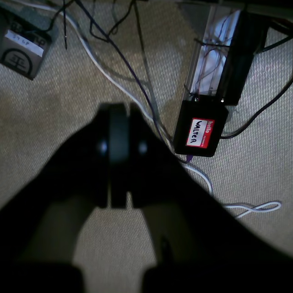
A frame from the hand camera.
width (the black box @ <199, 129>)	8.7 cm
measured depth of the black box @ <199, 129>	47.3 cm
